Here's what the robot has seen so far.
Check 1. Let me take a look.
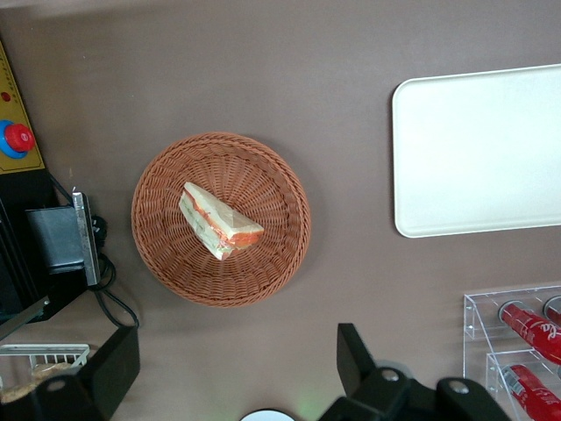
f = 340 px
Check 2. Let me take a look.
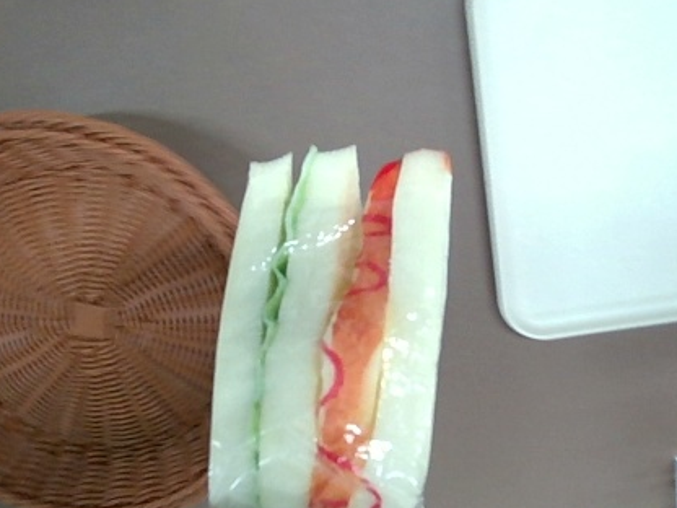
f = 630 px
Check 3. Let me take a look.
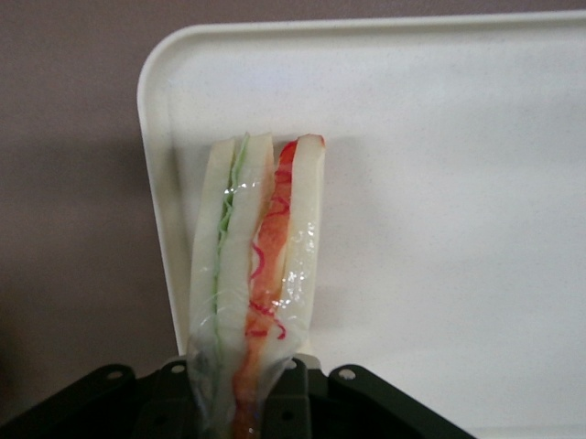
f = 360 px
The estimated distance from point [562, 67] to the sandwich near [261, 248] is seventeen centimetres.
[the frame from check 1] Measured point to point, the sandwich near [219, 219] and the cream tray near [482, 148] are forty-five centimetres apart.
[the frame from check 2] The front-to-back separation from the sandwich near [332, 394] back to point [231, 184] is thirty-five centimetres.
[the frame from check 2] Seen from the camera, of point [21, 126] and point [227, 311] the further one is point [21, 126].
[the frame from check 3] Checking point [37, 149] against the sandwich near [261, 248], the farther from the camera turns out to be point [37, 149].
